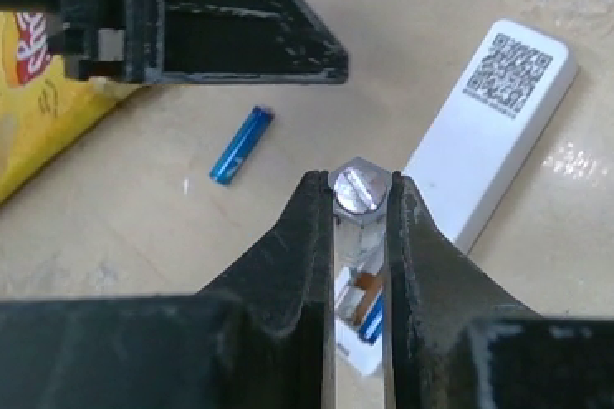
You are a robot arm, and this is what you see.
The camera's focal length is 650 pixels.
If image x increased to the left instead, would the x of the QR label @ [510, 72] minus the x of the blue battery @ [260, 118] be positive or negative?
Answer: negative
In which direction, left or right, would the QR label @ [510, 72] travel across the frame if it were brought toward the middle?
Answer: left
